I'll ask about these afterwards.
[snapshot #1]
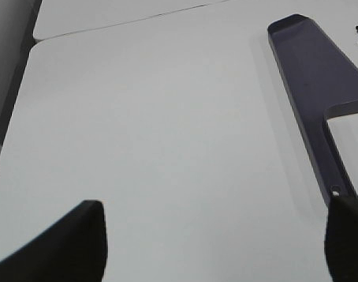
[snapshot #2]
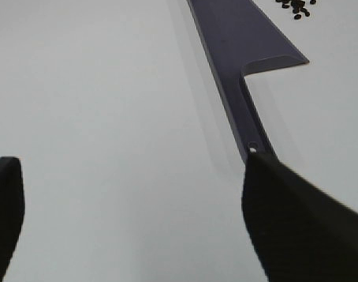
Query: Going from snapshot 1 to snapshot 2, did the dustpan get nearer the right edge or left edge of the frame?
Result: Left edge.
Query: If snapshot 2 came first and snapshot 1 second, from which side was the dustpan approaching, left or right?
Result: Left.
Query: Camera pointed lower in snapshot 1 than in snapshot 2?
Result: No.
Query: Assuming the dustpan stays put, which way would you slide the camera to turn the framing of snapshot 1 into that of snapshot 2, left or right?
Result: Right.
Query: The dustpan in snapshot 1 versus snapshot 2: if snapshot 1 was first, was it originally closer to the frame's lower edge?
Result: Yes.
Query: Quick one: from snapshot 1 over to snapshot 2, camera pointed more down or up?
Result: Down.
